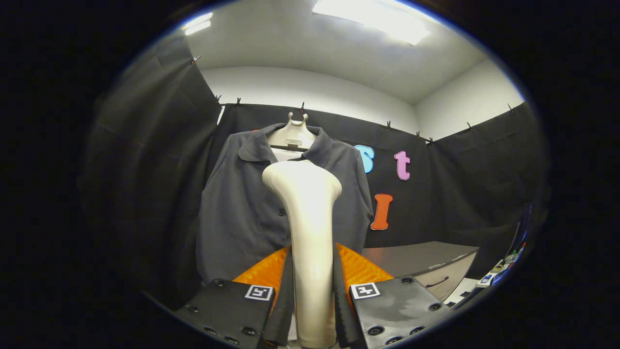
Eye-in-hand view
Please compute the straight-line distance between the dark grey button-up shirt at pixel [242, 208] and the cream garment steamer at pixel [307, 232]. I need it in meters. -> 0.300 meters
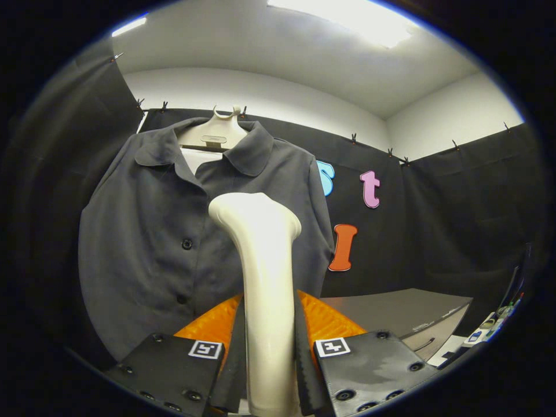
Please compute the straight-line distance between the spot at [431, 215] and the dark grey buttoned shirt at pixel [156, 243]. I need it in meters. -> 1.628 meters
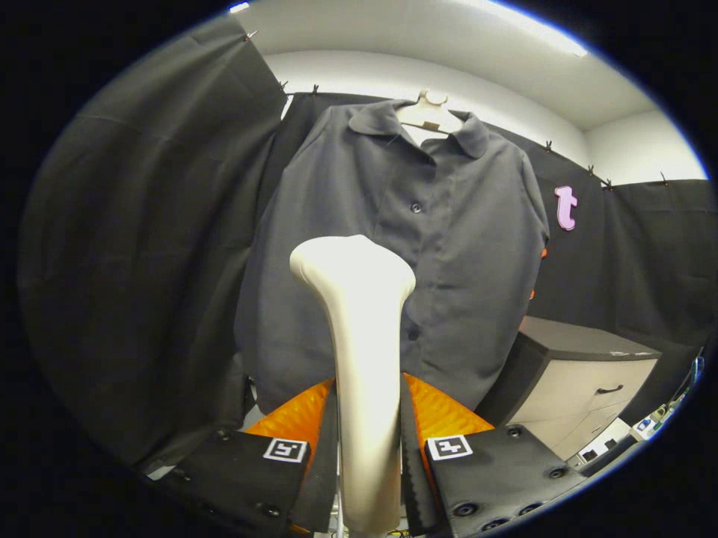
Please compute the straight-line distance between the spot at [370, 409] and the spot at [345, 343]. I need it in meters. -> 0.042 meters
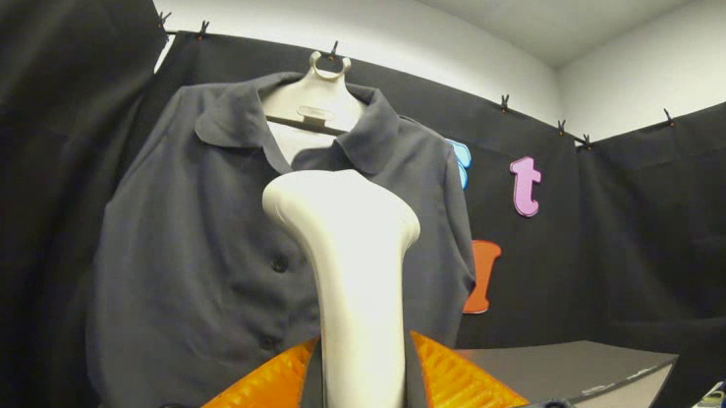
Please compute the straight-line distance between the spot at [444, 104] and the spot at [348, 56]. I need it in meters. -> 0.499 meters
